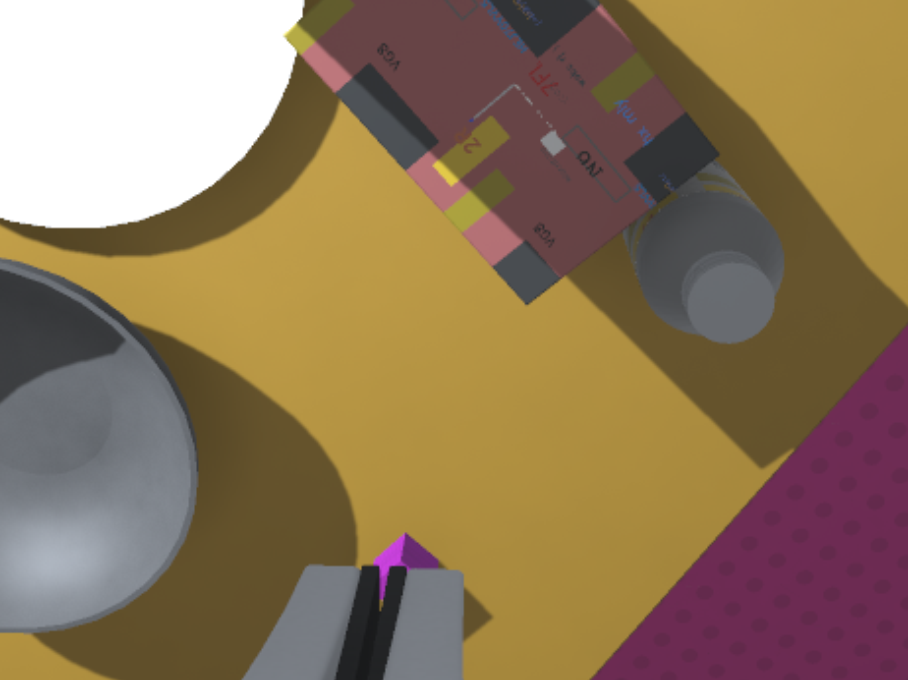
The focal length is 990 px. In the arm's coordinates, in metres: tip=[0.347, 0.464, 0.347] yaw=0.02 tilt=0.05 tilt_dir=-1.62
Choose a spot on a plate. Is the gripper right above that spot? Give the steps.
Plate: pixel (75, 0)
Spot straight below the gripper: (474, 124)
Offset right in the picture ≈ -0.172 m
Offset up in the picture ≈ 0.030 m
Picture right, in the arm's axes = (cos(yaw), sin(yaw)) = (cos(0.02), sin(0.02)) = (1.000, 0.020)
Picture up, in the arm's axes = (-sin(yaw), cos(yaw)) = (-0.020, 1.000)
Move = offset right * picture right + offset up * picture up = -0.172 * (1.000, 0.020) + 0.030 * (-0.020, 1.000) = (-0.173, 0.027) m
New position = tip + move = (0.347, 0.464) + (-0.173, 0.027) = (0.174, 0.491) m
Length of the move = sqrt((-0.173)^2 + 0.027^2) = 0.175 m
Lined up (within 0.02 m)? 0.175 >= 0.02, so no
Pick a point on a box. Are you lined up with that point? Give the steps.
Box: pixel (502, 83)
Spot straight below the gripper: (474, 124)
Offset right in the picture ≈ 0.009 m
Offset up in the picture ≈ 0.015 m
Picture right, in the arm's axes = (cos(yaw), sin(yaw)) = (cos(0.02), sin(0.02)) = (1.000, 0.020)
Picture up, in the arm's axes = (-sin(yaw), cos(yaw)) = (-0.020, 1.000)
Move = offset right * picture right + offset up * picture up = 0.009 * (1.000, 0.020) + 0.015 * (-0.020, 1.000) = (0.009, 0.015) m
New position = tip + move = (0.347, 0.464) + (0.009, 0.015) = (0.356, 0.479) m
Length of the move = sqrt(0.009^2 + 0.015^2) = 0.017 m
Lined up (within 0.02 m)? 0.017 < 0.02, so yes
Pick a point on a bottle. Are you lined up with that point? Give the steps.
Bottle: pixel (708, 258)
Spot straight below the gripper: (474, 124)
Offset right in the picture ≈ 0.083 m
Offset up in the picture ≈ -0.041 m
Picture right, in the arm's axes = (cos(yaw), sin(yaw)) = (cos(0.02), sin(0.02)) = (1.000, 0.020)
Picture up, in the arm's axes = (-sin(yaw), cos(yaw)) = (-0.020, 1.000)
Move = offset right * picture right + offset up * picture up = 0.083 * (1.000, 0.020) + (-0.041) * (-0.020, 1.000) = (0.084, -0.039) m
New position = tip + move = (0.347, 0.464) + (0.084, -0.039) = (0.431, 0.425) m
Length of the move = sqrt(0.084^2 + (-0.039)^2) = 0.093 m
Lined up (within 0.02 m)? 0.093 >= 0.02, so no
